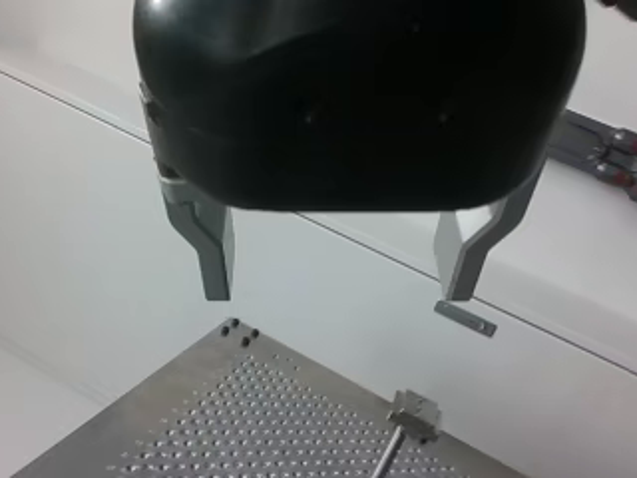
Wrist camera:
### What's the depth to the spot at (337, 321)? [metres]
1.24

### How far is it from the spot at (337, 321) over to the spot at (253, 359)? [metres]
0.53

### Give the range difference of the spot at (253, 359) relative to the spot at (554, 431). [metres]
-0.43

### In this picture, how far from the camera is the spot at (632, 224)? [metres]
1.26

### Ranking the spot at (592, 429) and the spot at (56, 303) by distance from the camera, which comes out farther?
spot at (56, 303)

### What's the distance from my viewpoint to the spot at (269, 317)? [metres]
1.29

